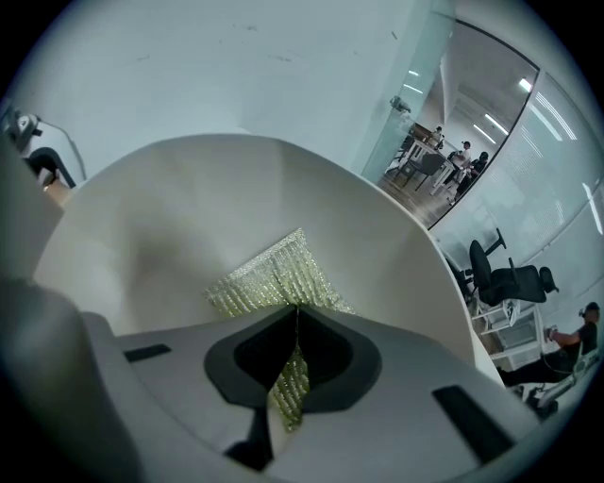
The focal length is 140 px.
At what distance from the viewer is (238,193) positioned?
13.1 cm

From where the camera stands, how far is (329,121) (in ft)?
1.938

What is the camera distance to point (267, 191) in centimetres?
13.3

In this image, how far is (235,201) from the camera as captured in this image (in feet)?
0.430

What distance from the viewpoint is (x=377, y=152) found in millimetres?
929

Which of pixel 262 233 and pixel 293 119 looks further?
pixel 293 119

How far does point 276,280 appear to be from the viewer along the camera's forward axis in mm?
120

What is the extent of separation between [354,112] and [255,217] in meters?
0.920

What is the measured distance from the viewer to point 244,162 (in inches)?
4.98

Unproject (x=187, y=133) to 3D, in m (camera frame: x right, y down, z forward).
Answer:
(-0.327, -0.299, 0.288)

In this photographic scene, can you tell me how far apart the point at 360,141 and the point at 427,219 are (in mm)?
1813

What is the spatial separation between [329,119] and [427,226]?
2.052 meters

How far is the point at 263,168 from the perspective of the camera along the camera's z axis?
0.424ft

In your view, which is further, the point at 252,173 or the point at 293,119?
the point at 293,119

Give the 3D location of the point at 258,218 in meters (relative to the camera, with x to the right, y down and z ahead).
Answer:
(-0.041, -0.018, 0.134)

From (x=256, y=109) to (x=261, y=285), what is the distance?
540 millimetres
